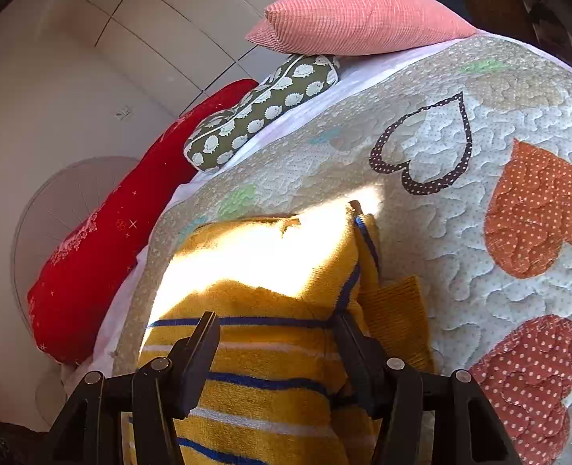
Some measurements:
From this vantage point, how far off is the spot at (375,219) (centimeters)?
18.4 cm, roughly.

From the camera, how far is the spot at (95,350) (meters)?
It's roughly 0.491 m from the lens.

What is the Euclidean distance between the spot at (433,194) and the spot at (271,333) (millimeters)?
Straight line: 151 mm.

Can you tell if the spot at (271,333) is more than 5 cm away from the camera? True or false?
true

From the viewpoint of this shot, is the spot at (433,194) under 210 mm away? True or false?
true

